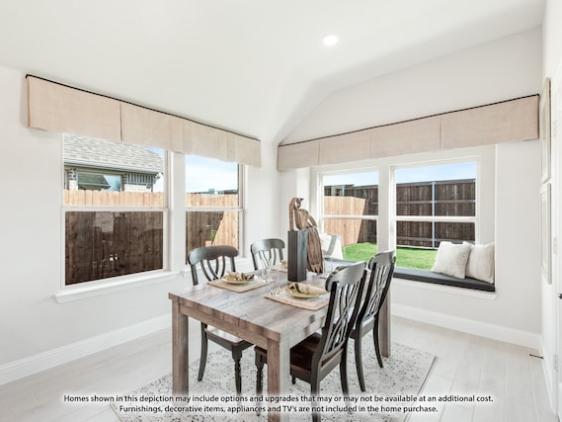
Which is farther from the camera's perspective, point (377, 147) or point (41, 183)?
point (377, 147)

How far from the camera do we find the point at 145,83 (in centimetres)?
283

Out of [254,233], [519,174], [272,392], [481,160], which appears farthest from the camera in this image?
[254,233]

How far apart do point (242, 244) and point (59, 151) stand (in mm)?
2380

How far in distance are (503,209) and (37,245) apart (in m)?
4.21

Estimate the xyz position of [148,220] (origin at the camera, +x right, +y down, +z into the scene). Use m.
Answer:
(-1.46, 0.11, 3.23)

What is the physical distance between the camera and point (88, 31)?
2253 mm

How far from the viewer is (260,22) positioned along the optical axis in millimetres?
2672

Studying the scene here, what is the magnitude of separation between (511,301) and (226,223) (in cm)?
327

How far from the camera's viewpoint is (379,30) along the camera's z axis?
2.82m

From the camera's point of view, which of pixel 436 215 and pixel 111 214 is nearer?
pixel 111 214

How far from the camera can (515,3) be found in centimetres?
249

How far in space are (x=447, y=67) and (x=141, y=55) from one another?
3.14m

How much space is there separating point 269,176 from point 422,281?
8.22 ft

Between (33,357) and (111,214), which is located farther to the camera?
(111,214)

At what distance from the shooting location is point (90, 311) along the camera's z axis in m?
2.67

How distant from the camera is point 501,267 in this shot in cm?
294

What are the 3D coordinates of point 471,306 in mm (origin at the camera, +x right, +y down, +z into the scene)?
(1987, 999, 3094)

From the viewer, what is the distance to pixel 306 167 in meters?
4.43

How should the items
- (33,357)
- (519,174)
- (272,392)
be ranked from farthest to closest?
1. (519,174)
2. (33,357)
3. (272,392)

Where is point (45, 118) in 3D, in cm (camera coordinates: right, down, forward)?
(-188, -74, 234)

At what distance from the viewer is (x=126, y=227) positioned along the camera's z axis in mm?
3060

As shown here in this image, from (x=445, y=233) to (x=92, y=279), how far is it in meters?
3.95
